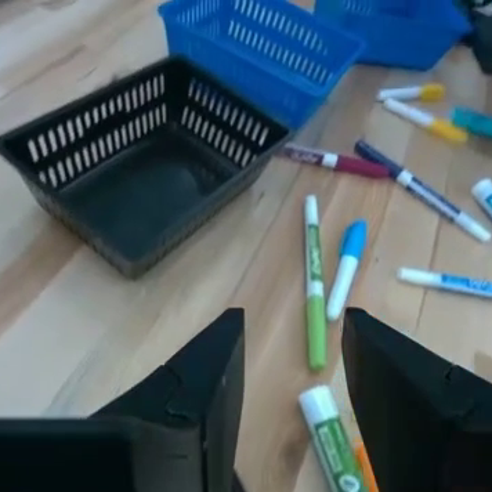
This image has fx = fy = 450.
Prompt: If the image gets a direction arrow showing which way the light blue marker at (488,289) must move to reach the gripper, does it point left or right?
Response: left

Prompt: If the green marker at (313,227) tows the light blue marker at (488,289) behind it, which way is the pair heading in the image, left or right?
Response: left

